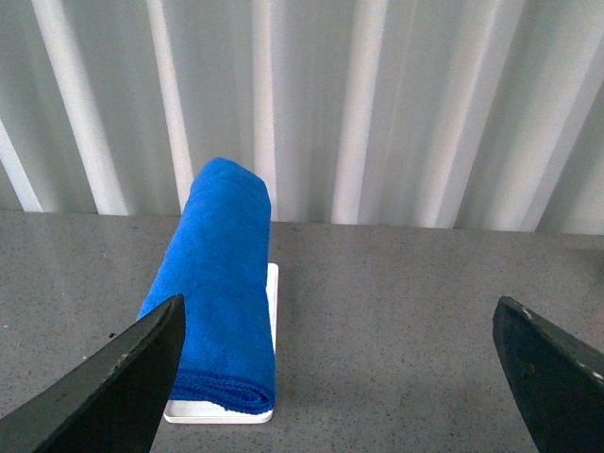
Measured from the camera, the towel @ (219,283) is 299 millimetres away.
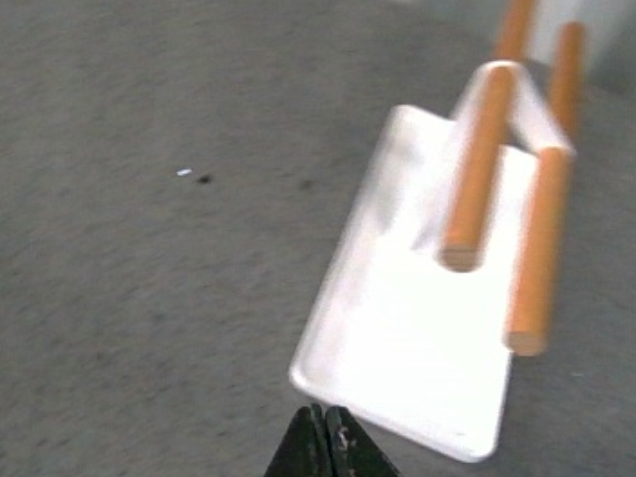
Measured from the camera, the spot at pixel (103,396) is 331 millimetres away.
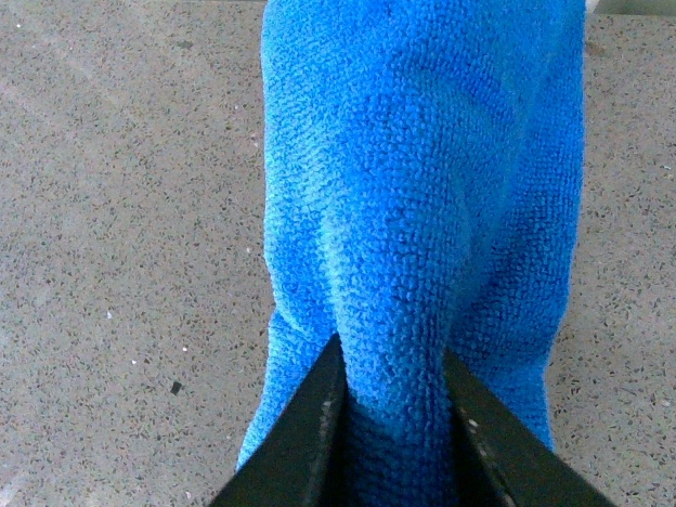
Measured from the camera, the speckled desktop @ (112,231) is 286 millimetres away.
